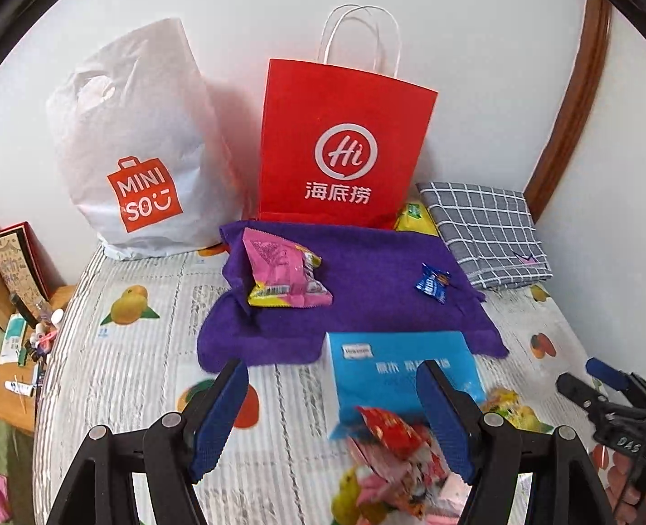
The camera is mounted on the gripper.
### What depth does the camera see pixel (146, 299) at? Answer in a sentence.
Pixel (146, 299) sits 306 mm from the camera.

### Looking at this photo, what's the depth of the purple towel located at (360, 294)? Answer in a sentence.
From the lens, the purple towel located at (360, 294) is about 371 mm away.

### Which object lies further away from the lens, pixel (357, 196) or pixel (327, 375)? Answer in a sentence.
As for pixel (357, 196) and pixel (327, 375), the farther away is pixel (357, 196).

